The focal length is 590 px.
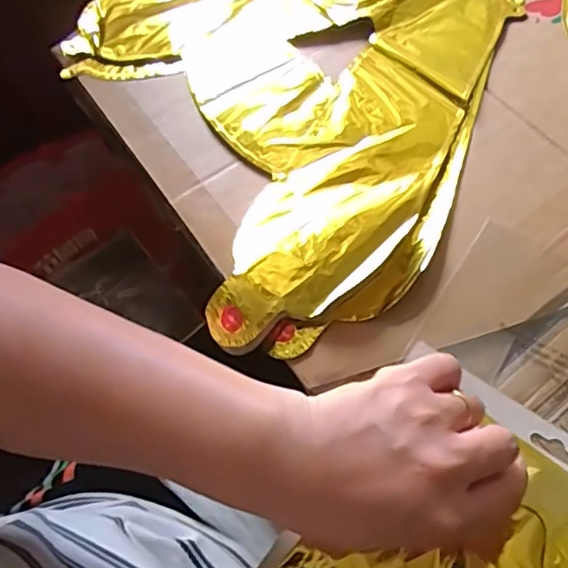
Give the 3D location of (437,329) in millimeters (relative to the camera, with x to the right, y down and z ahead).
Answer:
(96, 28, 359)

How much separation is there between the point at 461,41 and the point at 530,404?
31.0 cm

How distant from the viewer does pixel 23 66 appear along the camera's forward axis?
959mm

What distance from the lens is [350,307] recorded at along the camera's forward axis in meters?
0.37

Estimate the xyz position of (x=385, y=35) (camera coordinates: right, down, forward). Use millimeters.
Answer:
(86, -209, 480)

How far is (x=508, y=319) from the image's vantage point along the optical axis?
14.02 inches

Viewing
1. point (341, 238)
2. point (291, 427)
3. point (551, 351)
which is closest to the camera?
point (291, 427)

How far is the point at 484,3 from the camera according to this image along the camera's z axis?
19.38 inches

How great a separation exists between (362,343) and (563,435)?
12.7 centimetres

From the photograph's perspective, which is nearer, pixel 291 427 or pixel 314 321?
pixel 291 427

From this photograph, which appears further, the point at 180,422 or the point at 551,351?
the point at 551,351

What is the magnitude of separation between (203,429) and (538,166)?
29.8 cm

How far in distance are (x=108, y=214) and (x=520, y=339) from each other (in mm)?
789

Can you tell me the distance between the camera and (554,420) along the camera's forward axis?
1.070 feet

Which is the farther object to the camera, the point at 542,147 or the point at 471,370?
the point at 542,147

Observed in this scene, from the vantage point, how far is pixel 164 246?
1013mm

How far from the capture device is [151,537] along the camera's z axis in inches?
16.51

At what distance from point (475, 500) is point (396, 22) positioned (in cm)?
39.8

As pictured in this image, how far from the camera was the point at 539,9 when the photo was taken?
1.599 ft

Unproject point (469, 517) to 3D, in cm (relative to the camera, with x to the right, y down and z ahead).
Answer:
(7.8, 9.7, 24.2)

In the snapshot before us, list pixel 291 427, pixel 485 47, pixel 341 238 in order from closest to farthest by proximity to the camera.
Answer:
pixel 291 427
pixel 341 238
pixel 485 47

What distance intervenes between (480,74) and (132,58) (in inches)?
11.78

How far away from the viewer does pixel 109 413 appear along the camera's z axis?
0.899 ft
